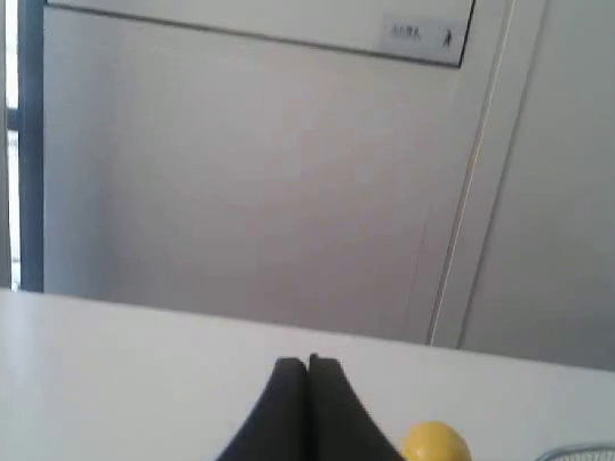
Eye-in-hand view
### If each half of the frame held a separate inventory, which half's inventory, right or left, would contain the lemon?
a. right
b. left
a

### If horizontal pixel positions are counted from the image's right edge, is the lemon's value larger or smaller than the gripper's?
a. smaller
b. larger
a

